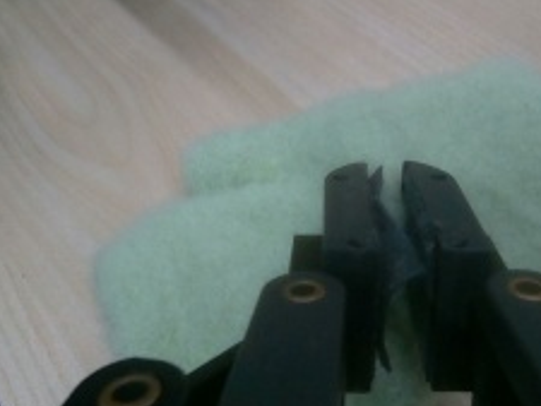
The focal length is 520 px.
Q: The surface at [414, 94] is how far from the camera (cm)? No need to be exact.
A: 13 cm
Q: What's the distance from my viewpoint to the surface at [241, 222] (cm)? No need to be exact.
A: 12 cm
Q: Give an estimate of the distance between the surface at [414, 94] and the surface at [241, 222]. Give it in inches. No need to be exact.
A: 2 in
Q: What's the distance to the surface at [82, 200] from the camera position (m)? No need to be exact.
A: 0.16 m
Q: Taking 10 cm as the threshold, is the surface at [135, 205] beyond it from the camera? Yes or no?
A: Yes
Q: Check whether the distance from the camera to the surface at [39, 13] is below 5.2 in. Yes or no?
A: No
